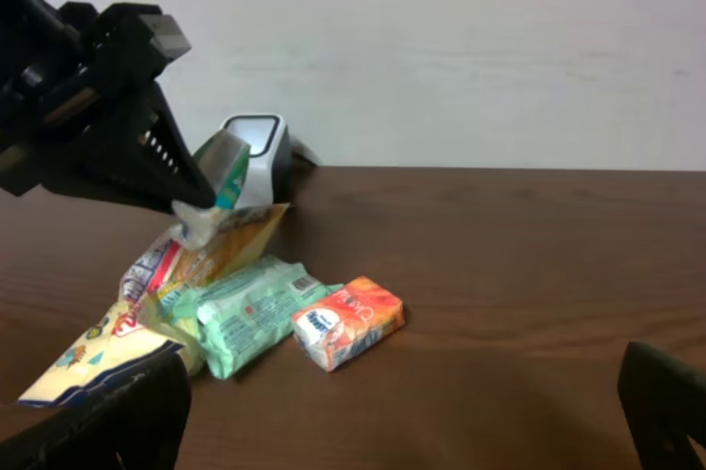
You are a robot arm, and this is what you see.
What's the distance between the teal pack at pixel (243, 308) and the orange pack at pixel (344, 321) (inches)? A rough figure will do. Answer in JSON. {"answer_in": 3}
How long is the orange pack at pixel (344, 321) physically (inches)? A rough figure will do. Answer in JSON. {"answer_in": 3}
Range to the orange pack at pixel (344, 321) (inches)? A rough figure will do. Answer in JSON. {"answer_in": 12}
